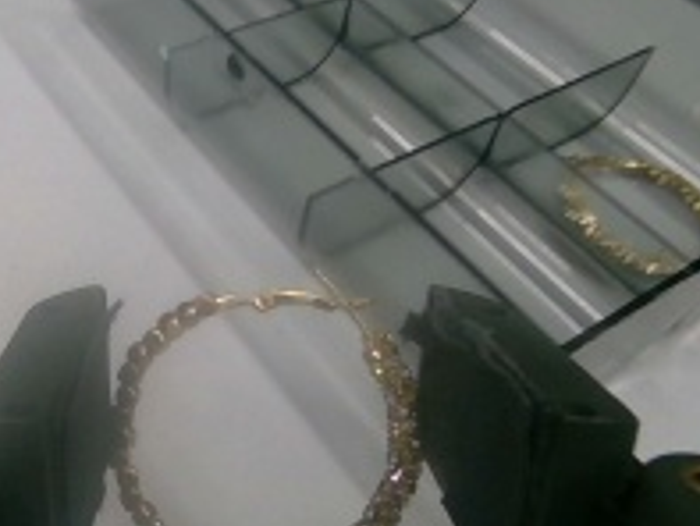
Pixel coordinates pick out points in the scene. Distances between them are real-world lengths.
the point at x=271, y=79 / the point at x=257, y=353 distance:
5.9 centimetres
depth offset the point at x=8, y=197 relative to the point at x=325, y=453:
2.7 centimetres
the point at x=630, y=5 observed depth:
23.4 centimetres
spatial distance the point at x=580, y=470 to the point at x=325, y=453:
9.0 centimetres
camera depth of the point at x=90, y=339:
8.5 centimetres
